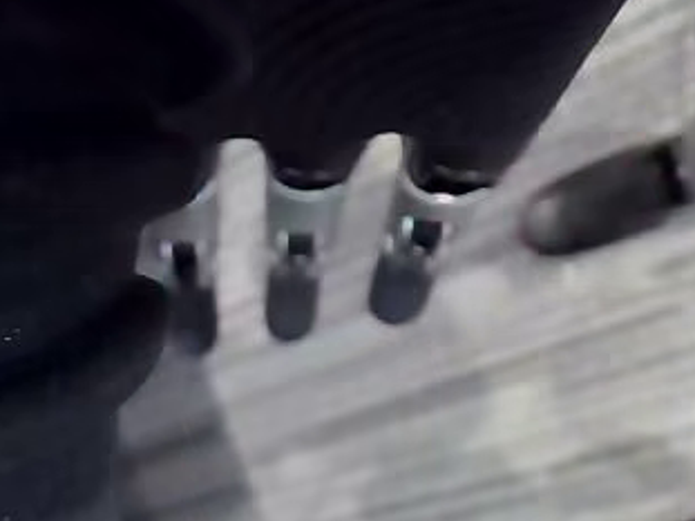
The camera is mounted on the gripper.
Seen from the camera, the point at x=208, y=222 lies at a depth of 0.134 m.
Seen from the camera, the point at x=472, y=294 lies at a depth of 0.620 m.
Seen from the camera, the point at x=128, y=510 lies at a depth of 0.746 m.
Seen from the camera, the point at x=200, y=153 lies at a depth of 0.070 m.
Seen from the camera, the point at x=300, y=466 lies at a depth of 0.677 m.
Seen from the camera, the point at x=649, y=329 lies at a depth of 0.583 m.
